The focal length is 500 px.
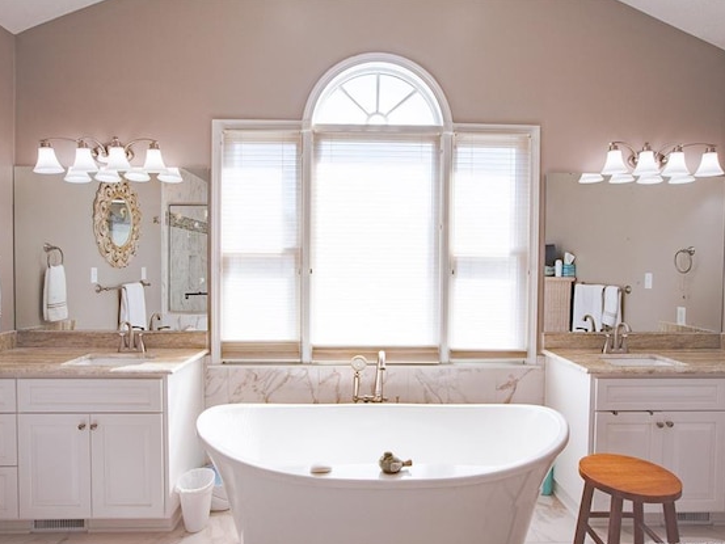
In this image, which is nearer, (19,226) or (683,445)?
(683,445)

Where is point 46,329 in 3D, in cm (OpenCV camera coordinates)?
(-184, 34, 293)

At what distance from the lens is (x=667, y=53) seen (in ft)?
9.59

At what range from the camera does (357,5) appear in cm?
286

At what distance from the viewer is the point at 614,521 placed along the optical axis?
1.85 meters

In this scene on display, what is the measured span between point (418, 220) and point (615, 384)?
1.35 m

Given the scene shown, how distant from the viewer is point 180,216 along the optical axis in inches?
114

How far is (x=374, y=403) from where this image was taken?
2719 millimetres

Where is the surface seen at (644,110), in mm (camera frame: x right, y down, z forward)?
(1672, -956, 2932)

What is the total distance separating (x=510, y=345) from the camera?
9.81ft

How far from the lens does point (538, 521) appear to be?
8.40ft

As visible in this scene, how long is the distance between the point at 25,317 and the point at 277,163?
171 centimetres

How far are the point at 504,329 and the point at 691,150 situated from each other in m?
1.54

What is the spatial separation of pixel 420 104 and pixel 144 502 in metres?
2.59

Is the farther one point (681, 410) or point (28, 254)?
point (28, 254)

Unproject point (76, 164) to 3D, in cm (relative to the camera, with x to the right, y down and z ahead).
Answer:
(-158, -60, 278)

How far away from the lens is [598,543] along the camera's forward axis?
75.4 inches

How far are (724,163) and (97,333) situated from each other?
3.86m

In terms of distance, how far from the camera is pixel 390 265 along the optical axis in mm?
2937

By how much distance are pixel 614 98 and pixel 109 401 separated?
10.5 ft

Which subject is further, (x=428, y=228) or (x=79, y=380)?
(x=428, y=228)
